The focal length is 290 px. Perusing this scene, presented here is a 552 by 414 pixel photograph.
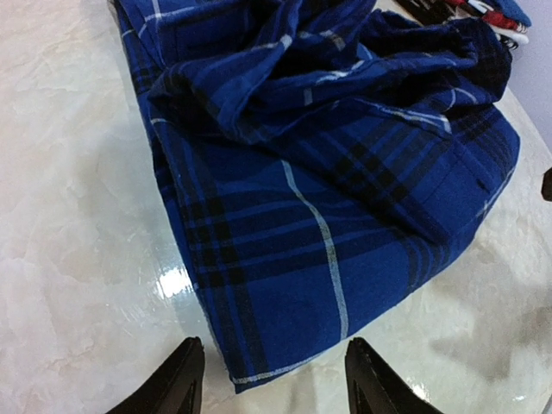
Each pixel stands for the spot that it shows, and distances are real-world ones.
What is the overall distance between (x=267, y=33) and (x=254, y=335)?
120 millimetres

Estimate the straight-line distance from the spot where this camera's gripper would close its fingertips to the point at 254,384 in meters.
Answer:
0.03

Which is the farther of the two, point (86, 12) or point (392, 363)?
point (86, 12)

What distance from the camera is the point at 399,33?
162 millimetres

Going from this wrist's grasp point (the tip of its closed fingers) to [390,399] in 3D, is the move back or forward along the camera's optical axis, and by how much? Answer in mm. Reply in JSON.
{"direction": "back", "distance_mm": 37}

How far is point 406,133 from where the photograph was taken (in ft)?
0.43

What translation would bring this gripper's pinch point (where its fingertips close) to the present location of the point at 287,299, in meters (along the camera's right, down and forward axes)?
(0.005, -0.013, 0.023)

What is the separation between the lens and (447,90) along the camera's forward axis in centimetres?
16.7

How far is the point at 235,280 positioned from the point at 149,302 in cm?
4.7

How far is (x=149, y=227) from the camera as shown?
140mm

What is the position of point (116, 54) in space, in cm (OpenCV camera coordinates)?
(-11.9, -11.2, 18.1)

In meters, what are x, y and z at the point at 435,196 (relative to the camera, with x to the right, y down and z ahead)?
(0.077, -0.003, 0.125)

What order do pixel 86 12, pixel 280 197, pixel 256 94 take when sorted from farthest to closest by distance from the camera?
pixel 86 12
pixel 280 197
pixel 256 94

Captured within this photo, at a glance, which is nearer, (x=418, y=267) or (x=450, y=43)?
(x=418, y=267)

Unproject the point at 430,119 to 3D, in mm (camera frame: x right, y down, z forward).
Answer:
(82, -43, 134)

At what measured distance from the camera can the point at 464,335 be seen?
0.17m

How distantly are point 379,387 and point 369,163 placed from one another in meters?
0.09

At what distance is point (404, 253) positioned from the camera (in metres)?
0.13

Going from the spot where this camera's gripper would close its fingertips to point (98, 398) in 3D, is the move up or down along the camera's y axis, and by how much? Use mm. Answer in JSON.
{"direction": "down", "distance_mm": 38}

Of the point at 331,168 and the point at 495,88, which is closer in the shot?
the point at 331,168

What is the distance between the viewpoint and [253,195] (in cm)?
12.0

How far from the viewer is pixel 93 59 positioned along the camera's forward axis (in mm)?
173

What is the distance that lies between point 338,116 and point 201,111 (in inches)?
2.52

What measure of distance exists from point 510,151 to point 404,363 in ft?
0.59

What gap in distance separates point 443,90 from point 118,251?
21.9cm

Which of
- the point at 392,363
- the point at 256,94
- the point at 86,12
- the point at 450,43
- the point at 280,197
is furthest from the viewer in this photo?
the point at 86,12

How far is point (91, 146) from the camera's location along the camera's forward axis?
14.7 centimetres
